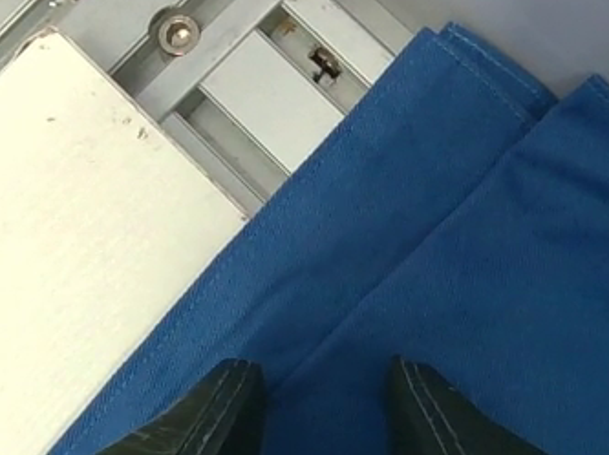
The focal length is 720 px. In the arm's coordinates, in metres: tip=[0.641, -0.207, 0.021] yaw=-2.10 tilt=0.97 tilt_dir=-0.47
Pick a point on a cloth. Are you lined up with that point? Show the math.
Cloth: pixel (522, 242)
Where the gripper would land if lowered vertically: (312, 367)
Gap right in the picture ~ 0.045 m
Gap up in the picture ~ 0.026 m
Picture right, in the arm's axes = (cos(yaw), sin(yaw)) = (cos(-2.10), sin(-2.10)) = (-0.505, -0.863)
Picture up, in the arm's axes = (-sin(yaw), cos(yaw)) = (0.863, -0.505)
Move = gap right * picture right + gap up * picture up = 0.045 * (-0.505, -0.863) + 0.026 * (0.863, -0.505) = (0.000, -0.052) m
Goal = tip + move = (0.641, -0.207) + (0.000, -0.052) = (0.641, -0.259) m
Length of the move = sqrt(0.000**2 + (-0.052)**2) = 0.052 m
Lined up (within 0.02 m)? 0.052 >= 0.02, so no
